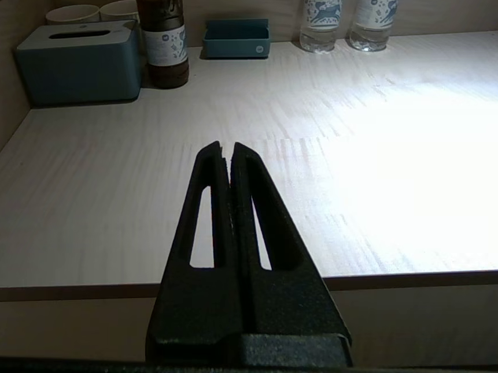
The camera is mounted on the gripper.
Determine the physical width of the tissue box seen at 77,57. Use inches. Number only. 6.5
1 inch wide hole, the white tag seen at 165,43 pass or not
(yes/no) no
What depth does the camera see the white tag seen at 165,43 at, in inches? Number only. 21.1
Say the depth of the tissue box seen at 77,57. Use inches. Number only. 20.1
